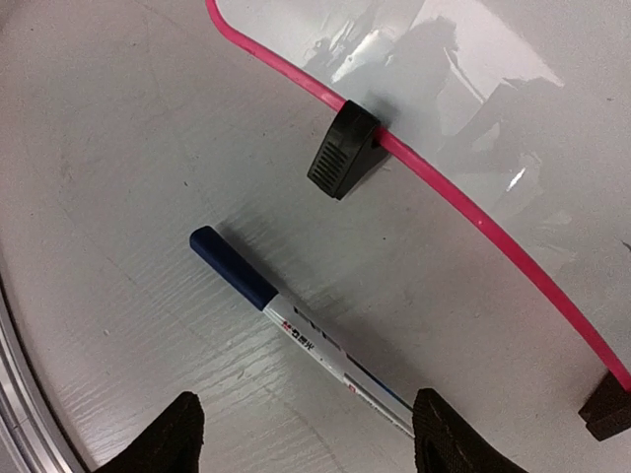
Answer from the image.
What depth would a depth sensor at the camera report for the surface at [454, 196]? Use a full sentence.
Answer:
Relative to the camera, the surface at [454, 196] sits at a depth of 4.1 in.
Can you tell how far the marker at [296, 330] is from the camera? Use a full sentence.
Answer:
The marker at [296, 330] appears at a camera distance of 5.1 in.
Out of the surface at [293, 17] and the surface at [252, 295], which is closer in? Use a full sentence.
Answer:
Comparing the surface at [293, 17] with the surface at [252, 295], the nearer to the camera is the surface at [293, 17].
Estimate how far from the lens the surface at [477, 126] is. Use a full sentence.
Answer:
Seen from the camera, the surface at [477, 126] lies at a depth of 3.4 in.
